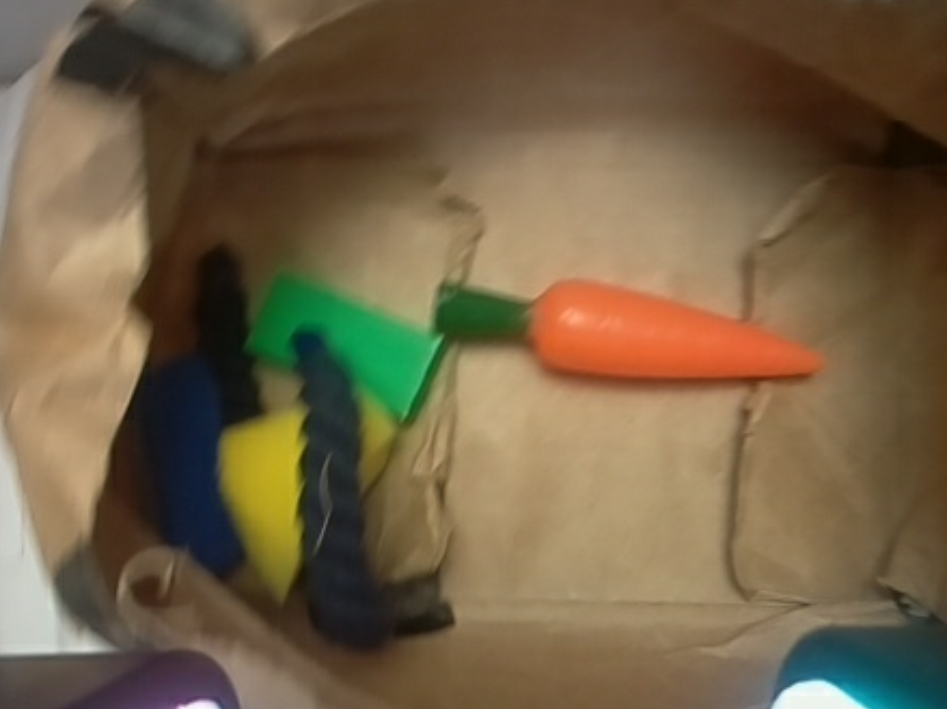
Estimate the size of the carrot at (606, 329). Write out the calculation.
Real span ≈ 12.7 cm
Endpoints: (436, 308), (820, 356)
Span in pixels = √((820 - 436)² + (356 - 308)²) = 387 px
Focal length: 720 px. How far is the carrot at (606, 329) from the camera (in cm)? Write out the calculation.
Distance from the camera = focal length × real span / span in pixels = 720 × 12.7 / 387 = 23.6 cm
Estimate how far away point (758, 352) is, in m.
0.227
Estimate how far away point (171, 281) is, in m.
0.240
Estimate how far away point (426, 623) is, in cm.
23.8
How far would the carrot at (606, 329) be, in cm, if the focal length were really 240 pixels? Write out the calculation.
Distance from the camera = focal length × real span / span in pixels = 240 × 12.7 / 387 = 7.9 cm
